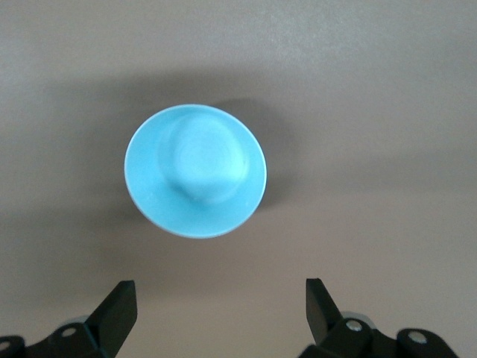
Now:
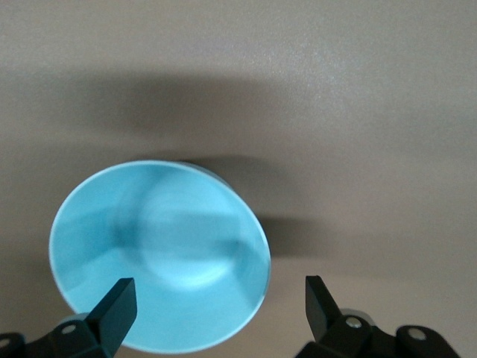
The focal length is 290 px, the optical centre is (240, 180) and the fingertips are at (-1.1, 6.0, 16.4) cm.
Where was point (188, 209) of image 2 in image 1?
[208, 143]
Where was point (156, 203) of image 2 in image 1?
[185, 141]
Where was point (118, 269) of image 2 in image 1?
[167, 193]
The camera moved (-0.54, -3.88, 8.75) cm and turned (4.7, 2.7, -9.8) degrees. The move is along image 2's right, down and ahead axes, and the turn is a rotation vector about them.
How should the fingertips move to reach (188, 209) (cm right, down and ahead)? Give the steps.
In image 1: (208, 143)
Lens distortion: small
Corrected for the turn = (208, 143) rotated by (-4.7, -2.7, 9.8) degrees = (199, 161)
Parallax in y = 161 - 209 = -48 px
Pixels from centre = 161 - 180 = -19 px
Depth = (focal length * move down - pixels from centre * move ahead) / parallax = (290 * (-3.88) - (-19) * 8.75) / (-48) = (-1125.2 - (-166.25)) / (-48) = -958.95 / (-48) = 20.0 cm
Right of the camera = (x - centre x) * depth / focal length = (188 - 240) * 20.0 / 290 = -3.6 cm
Down from the camera = (y - centre y) * depth / focal length = (209 - 180) * 20.0 / 290 = 2.0 cm
Offset = (right, down, depth) - fingertips = (-3.6, 2.0, 20.0) - (-1.1, 6.0, 16.4) = (-2.5, -4.0, 3.6) cm
Between the fingers? no
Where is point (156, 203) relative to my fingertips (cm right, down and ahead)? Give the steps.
In image 1: (185, 141)
Lens distortion: small
Corrected for the turn = (185, 141) rotated by (-4.7, -2.7, 9.8) degrees = (177, 155)
Parallax in y = 155 - 203 = -48 px
Pixels from centre = 155 - 180 = -25 px
Depth = (focal length * move down - pixels from centre * move ahead) / parallax = (290 * (-3.88) - (-25) * 8.75) / (-48) = (-1125.2 - (-218.75)) / (-48) = -906.45 / (-48) = 18.9 cm
Right of the camera = (x - centre x) * depth / focal length = (156 - 240) * 18.9 / 290 = -5.5 cm
Down from the camera = (y - centre y) * depth / focal length = (203 - 180) * 18.9 / 290 = 1.5 cm
Offset = (right, down, depth) - fingertips = (-5.5, 1.5, 18.9) - (-1.1, 6.0, 16.4) = (-4.4, -4.5, 2.5) cm
Between the fingers? no
